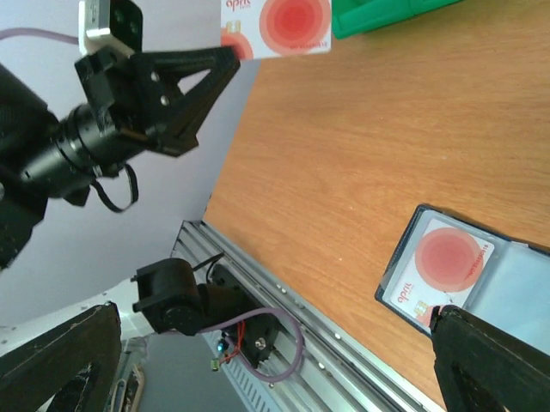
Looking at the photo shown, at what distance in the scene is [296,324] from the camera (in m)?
0.410

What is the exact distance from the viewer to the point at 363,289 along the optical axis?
353 mm

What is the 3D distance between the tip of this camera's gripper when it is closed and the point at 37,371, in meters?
0.055

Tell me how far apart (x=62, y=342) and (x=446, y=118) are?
0.354m

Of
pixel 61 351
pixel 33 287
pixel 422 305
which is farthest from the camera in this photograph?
pixel 33 287

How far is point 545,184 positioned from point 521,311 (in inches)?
3.78

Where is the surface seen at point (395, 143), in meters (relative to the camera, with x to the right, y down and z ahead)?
(0.134, -0.065, 0.368)

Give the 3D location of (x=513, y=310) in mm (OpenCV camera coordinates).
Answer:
(171, 76, 237)

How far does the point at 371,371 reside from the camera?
12.76 inches

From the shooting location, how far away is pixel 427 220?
0.303 meters

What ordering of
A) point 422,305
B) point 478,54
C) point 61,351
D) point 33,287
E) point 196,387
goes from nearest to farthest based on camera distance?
point 61,351 < point 422,305 < point 478,54 < point 196,387 < point 33,287

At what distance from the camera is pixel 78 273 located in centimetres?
69.1

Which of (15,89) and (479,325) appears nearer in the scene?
(479,325)

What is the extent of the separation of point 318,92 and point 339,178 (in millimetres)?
157

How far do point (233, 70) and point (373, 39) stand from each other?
266mm

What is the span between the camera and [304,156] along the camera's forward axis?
0.489 meters

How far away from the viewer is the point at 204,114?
10.91 inches

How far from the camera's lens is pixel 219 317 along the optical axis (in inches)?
18.12

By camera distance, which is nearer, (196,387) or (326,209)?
(326,209)

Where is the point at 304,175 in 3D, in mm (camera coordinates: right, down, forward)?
(45, -40, 478)

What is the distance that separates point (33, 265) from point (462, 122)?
746mm

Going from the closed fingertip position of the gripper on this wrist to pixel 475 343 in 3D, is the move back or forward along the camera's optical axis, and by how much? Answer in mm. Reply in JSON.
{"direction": "back", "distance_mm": 23}

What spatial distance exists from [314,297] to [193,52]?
293 millimetres

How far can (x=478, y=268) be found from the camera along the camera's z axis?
0.857ft

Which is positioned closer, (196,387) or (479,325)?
(479,325)

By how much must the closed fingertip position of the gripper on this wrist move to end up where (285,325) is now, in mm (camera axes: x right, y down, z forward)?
(16, 121, 331)

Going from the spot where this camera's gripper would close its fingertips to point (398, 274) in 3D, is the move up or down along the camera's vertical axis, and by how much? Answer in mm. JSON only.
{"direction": "down", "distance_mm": 32}
